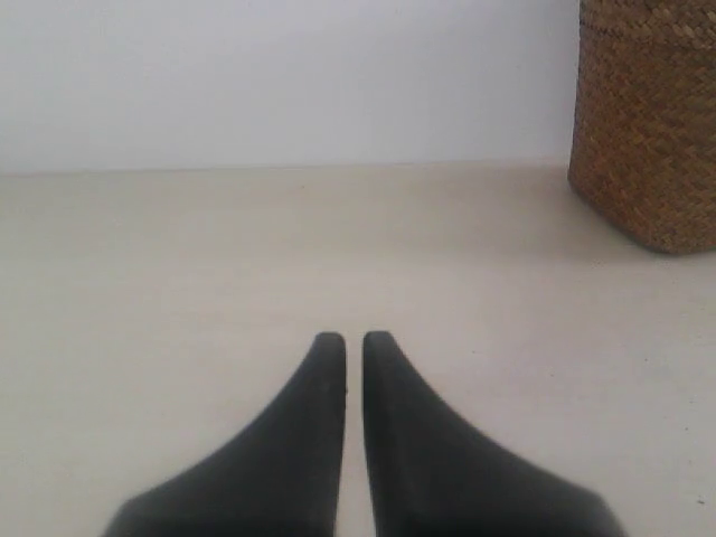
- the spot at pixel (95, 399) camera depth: 0.368 m
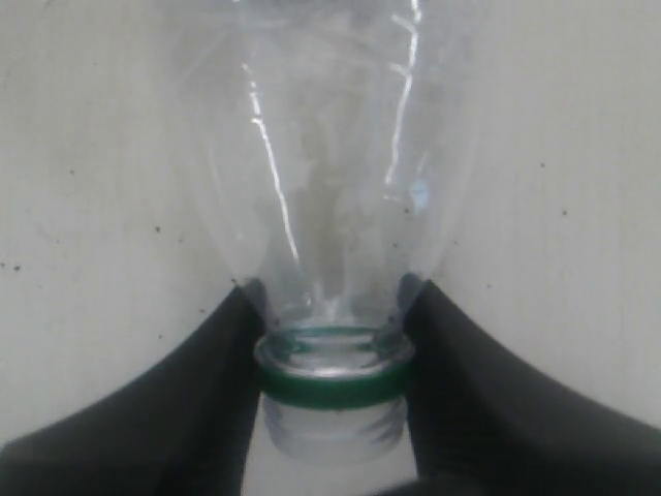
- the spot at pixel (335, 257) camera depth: 0.130 m
